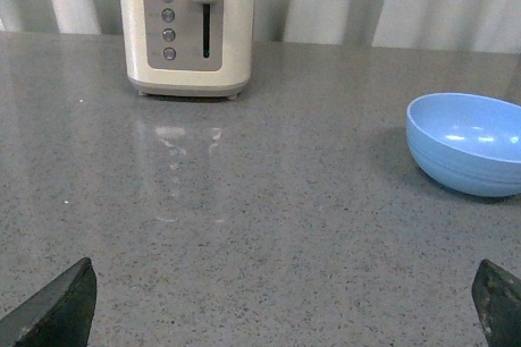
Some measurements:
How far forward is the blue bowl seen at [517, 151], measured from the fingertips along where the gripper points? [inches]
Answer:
11.7 in
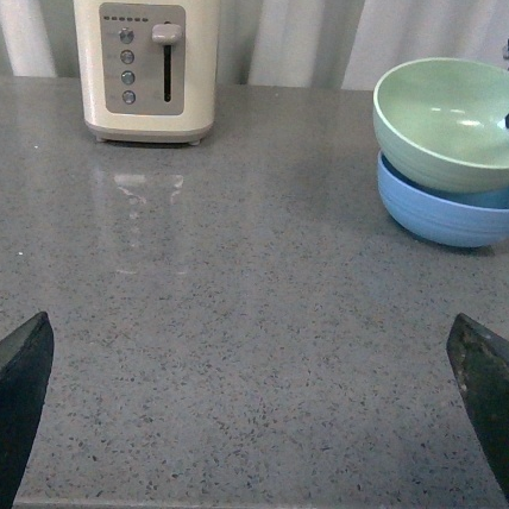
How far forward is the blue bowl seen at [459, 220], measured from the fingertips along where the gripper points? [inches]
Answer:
9.0 in
